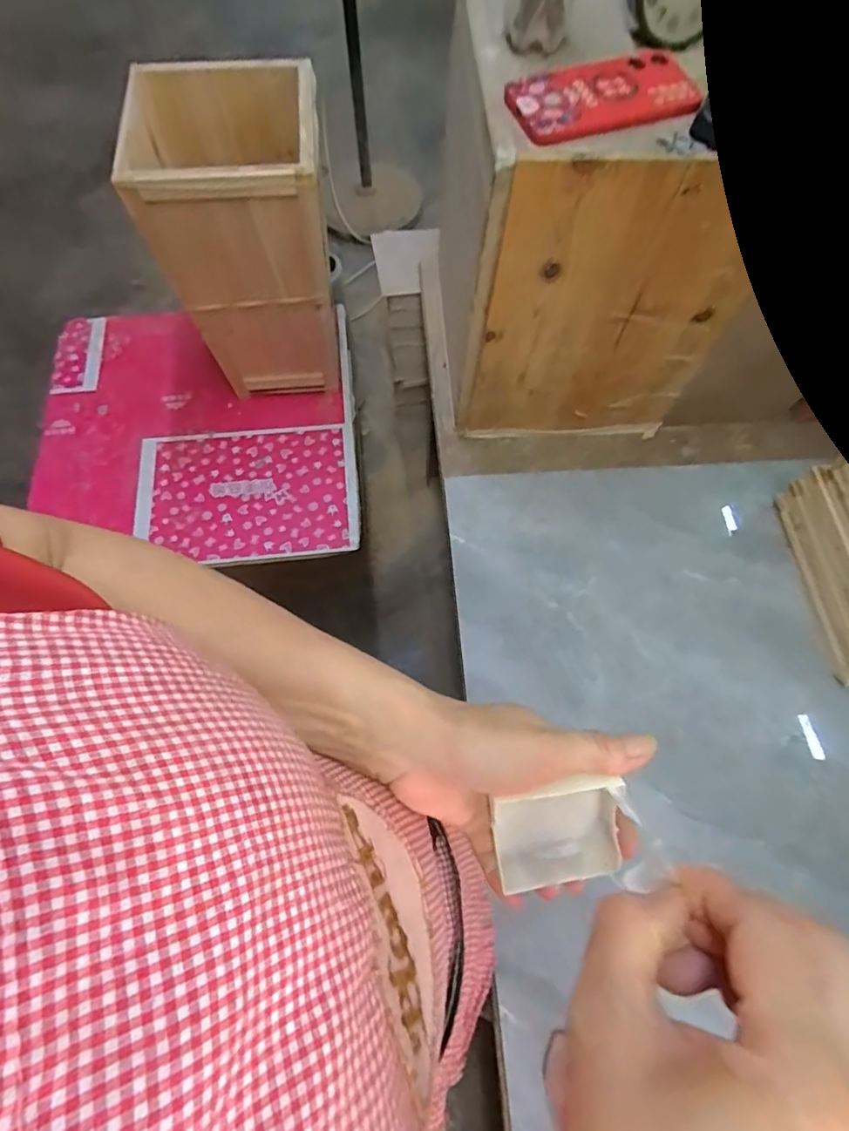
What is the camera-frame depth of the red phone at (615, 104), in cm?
46.8
